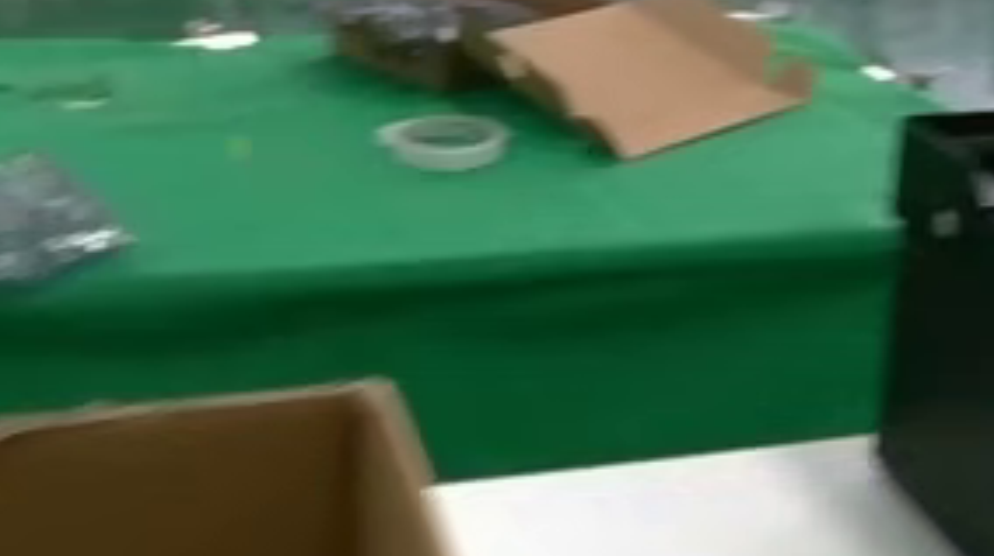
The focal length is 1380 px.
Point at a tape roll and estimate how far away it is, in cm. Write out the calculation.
Position in the image: (432, 145)
Endpoints: (383, 143), (509, 143)
Span in the image = 509 - 383 = 126 px
Actual span ≈ 9.7 cm
Depth = focal length * actual span / span in the image = 1380 * 9.7 / 126 = 106.2 cm
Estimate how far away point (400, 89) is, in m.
1.234
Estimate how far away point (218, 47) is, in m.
1.356
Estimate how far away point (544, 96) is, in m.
1.117
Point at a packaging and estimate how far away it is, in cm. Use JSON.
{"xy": [649, 75], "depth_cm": 118.0}
